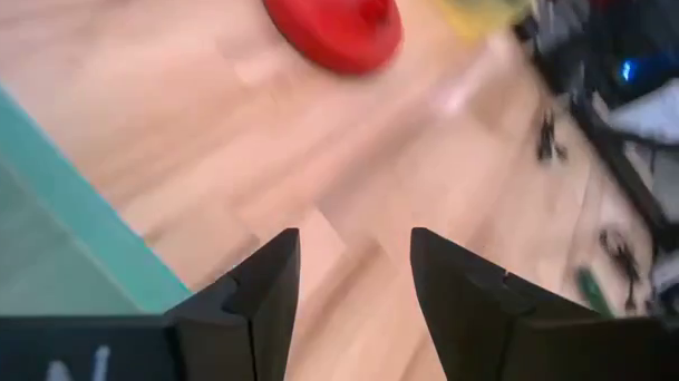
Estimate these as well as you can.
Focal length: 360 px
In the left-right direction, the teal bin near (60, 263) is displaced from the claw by 13.7 cm to the left.
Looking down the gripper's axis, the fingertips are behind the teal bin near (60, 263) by 5.1 cm.
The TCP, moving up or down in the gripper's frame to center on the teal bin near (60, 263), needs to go 3.9 cm down.
